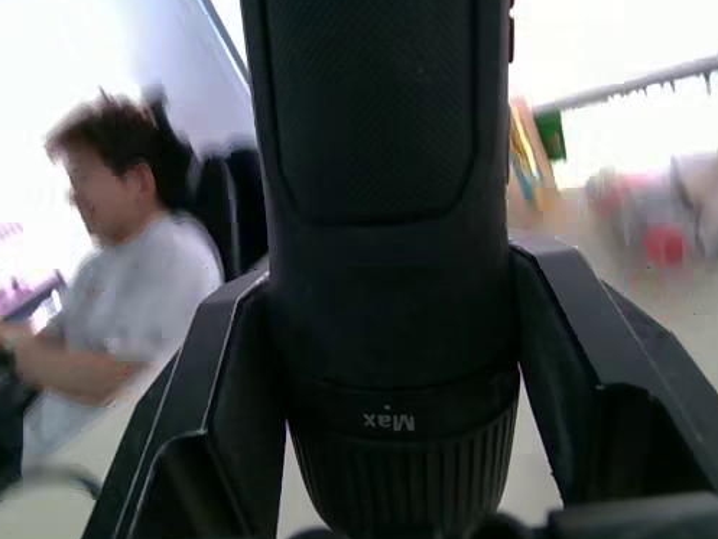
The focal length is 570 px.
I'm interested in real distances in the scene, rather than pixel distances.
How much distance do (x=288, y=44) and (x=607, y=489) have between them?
0.062 metres

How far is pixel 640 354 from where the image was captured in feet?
0.206

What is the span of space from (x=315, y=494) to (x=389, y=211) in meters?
0.053

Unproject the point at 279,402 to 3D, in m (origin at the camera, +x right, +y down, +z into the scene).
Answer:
(-0.012, 0.020, 0.086)

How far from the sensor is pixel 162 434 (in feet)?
0.201

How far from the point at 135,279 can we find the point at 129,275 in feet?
0.046

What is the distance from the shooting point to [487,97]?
0.065m

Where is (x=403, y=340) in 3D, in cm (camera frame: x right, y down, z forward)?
(0.6, 0.9, 7.4)

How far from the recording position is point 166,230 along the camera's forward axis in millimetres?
1005

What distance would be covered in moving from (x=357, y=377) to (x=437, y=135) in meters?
0.034

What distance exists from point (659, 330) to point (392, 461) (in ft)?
0.133

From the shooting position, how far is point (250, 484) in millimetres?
68

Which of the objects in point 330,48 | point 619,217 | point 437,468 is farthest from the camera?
point 619,217

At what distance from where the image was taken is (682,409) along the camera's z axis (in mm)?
59

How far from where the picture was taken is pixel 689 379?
6.2 cm

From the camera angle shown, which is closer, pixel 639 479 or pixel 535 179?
pixel 639 479

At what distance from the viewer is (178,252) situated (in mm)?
996

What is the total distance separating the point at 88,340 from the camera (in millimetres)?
949

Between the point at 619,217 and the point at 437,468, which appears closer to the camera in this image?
the point at 437,468

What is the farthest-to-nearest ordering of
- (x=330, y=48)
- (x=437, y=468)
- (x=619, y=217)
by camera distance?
(x=619, y=217) > (x=437, y=468) > (x=330, y=48)

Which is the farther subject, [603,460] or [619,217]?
[619,217]

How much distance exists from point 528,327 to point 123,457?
55mm

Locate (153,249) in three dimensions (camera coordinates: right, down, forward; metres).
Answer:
(-0.360, -0.036, 0.981)
